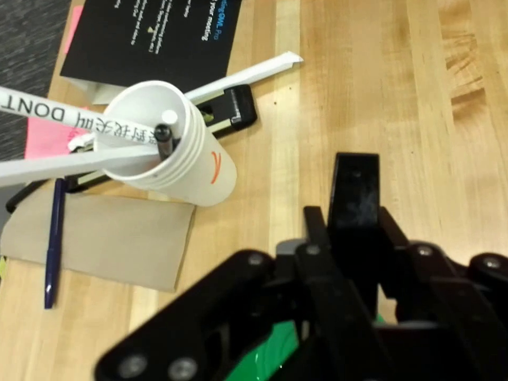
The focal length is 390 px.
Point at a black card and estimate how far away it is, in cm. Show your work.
Pixel: (144, 40)
Endpoints: (71, 46), (231, 46)
Span in pixels = 231 - 71 = 160 px
Physical span ≈ 17.3 cm
Depth = focal length × physical span / span in pixels = 390 × 17.3 / 160 = 42.2 cm
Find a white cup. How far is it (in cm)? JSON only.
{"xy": [193, 176], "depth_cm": 29.8}
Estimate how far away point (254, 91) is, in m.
0.402
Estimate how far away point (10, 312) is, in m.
0.414
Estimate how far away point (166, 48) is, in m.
0.426
